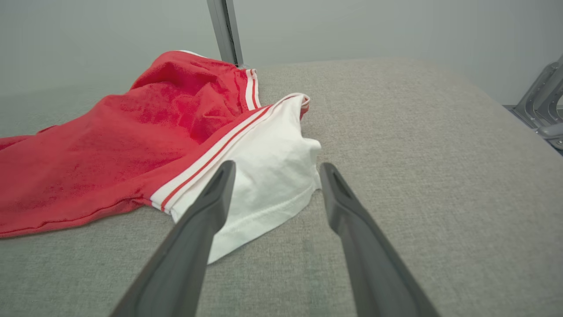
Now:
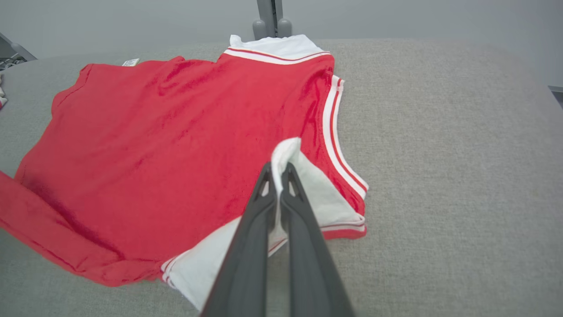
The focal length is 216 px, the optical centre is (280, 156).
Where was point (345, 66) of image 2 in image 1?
[294, 74]
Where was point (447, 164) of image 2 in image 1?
[395, 128]
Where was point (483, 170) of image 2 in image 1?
[429, 129]
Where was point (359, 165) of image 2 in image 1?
[313, 136]
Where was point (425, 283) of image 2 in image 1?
[399, 230]
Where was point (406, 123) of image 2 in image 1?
[352, 104]
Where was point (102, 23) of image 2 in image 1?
[70, 74]
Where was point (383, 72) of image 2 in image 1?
[327, 75]
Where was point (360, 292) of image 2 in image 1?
[329, 249]
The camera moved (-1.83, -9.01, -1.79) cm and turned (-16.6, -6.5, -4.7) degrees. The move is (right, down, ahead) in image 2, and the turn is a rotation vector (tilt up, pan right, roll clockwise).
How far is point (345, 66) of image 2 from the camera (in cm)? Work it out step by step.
In image 1: (294, 74)
Lens distortion: small
Corrected for the turn = (294, 74) rotated by (16.6, 6.5, 4.7) degrees = (335, -8)
Disparity in y = -8 - 66 = -74 px
Pixels from centre = -8 - 156 = -164 px
Depth = (focal length * move down - pixels from centre * move ahead) / disparity = (216 * (-9.01) - (-164) * (-1.79)) / (-74) = (-1946.16 - 293.56) / (-74) = -2239.72 / (-74) = 30.3 cm
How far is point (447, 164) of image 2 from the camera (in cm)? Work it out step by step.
In image 1: (395, 128)
Lens distortion: small
Corrected for the turn = (395, 128) rotated by (16.6, 6.5, 4.7) degrees = (445, 68)
Disparity in y = 68 - 164 = -96 px
Pixels from centre = 68 - 156 = -88 px
Depth = (focal length * move down - pixels from centre * move ahead) / disparity = (216 * (-9.01) - (-88) * (-1.79)) / (-96) = (-1946.16 - 157.52) / (-96) = -2103.68 / (-96) = 21.9 cm
